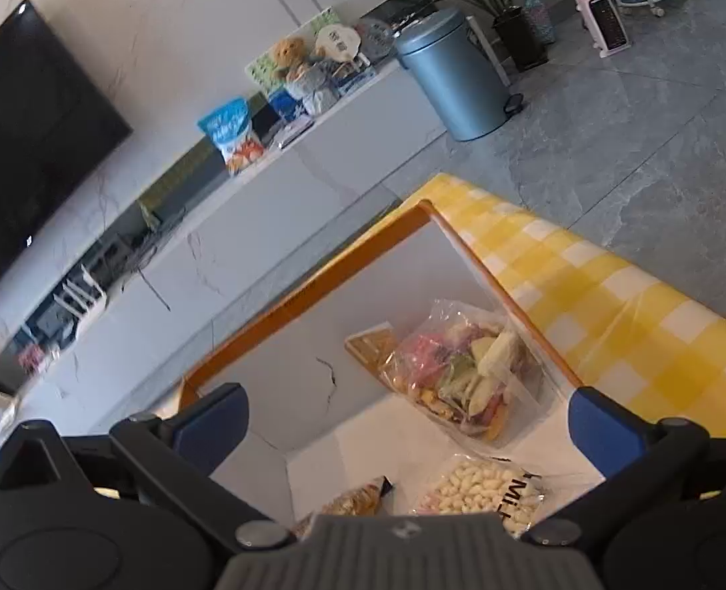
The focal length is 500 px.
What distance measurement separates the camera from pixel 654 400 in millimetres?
230

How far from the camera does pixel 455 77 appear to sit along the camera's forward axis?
1360 mm

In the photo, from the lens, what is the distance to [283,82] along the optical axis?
5.315ft

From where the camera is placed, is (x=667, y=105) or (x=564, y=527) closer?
(x=564, y=527)

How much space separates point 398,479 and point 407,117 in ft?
4.77

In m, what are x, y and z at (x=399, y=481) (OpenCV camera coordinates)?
(0.021, 0.116, 0.297)

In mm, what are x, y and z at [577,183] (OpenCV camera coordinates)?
(471, -245, 1014)

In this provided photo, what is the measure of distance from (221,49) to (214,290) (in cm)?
84.5

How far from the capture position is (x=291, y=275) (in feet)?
5.21

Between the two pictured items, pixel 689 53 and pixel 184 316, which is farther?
pixel 184 316

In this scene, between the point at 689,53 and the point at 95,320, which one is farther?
the point at 95,320

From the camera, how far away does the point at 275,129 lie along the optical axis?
1711 millimetres

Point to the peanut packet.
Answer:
[479, 489]

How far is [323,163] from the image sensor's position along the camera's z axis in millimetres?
1586

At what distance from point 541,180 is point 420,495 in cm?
99.6

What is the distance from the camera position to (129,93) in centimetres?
153.3

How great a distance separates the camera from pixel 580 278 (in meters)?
0.32

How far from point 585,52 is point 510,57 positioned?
304mm

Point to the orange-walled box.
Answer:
[312, 289]
